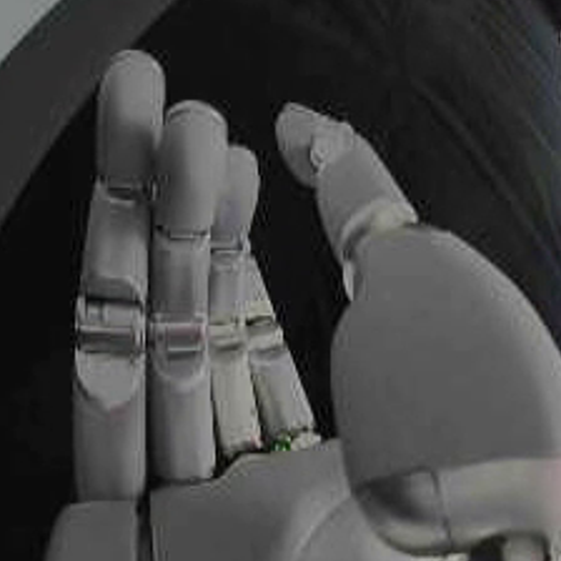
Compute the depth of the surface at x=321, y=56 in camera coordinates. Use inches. 26.7in.
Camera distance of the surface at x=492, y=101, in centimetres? 84.9cm.
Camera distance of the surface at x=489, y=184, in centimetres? 82.9cm.
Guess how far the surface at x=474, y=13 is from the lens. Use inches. 33.3in.
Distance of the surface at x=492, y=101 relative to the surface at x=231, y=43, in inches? 31.0in.
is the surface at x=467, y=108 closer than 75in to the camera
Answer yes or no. Yes.
